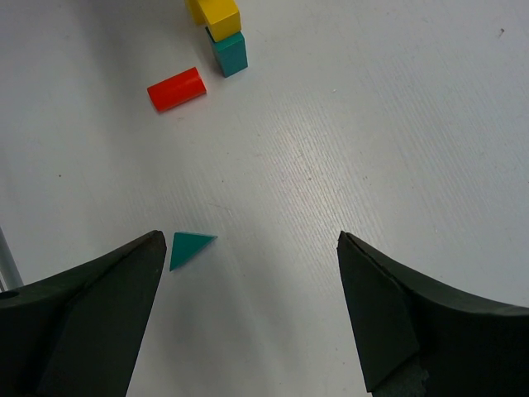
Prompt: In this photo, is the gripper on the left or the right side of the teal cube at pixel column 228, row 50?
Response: right

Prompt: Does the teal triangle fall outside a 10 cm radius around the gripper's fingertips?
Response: Yes

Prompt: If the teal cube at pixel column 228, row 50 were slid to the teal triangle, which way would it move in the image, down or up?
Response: down

